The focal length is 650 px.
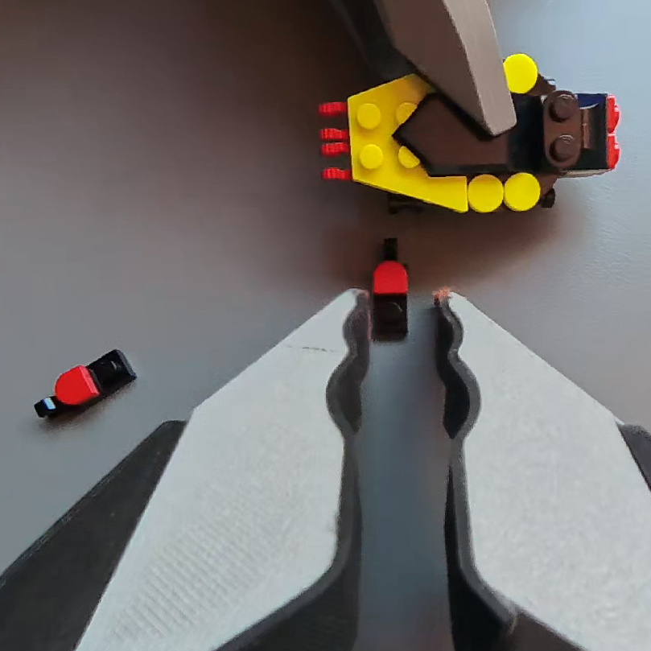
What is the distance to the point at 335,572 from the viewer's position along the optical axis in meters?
0.072

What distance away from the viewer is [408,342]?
0.154 meters

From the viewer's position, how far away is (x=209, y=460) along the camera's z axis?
0.090 m

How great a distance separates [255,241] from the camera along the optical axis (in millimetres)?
167

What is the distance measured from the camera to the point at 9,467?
0.533 ft

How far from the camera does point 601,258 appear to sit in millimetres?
152

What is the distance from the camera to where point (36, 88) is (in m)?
0.187

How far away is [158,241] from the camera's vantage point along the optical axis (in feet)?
0.561
